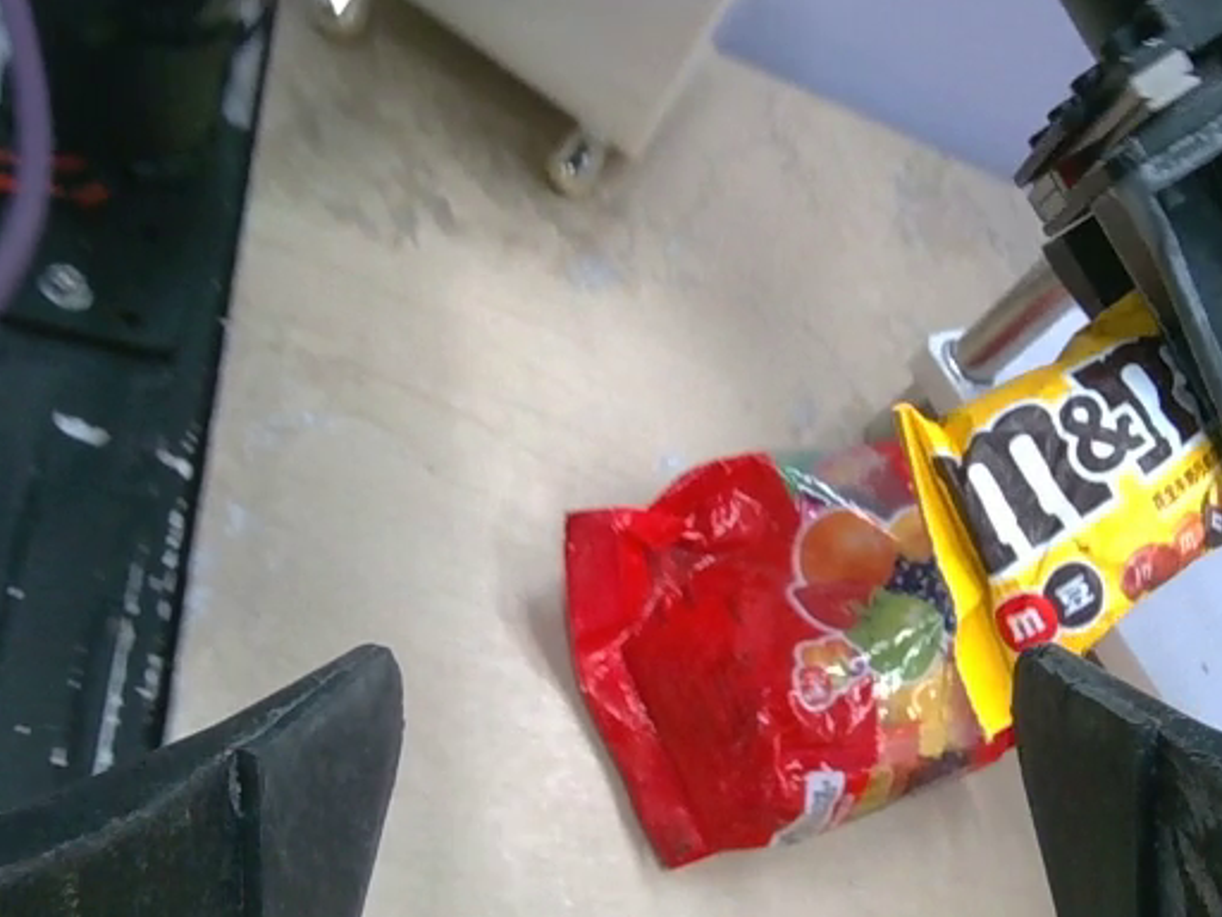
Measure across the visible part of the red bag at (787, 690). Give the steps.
True size ≈ 13.5 cm
Opposite edges: (702, 465), (837, 823)
Apparent size = √((837 - 702)² + (823 - 465)²) = 383 px
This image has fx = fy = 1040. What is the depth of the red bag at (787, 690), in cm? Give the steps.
Distance from the camera = focal length × true size / apparent size = 1040 × 13.5 / 383 = 36.7 cm
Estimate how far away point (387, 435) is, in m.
0.385
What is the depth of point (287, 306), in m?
0.391
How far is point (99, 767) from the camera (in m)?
0.281
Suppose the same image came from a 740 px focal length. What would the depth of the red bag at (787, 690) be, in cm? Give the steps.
Distance from the camera = focal length × true size / apparent size = 740 × 13.5 / 383 = 26.1 cm
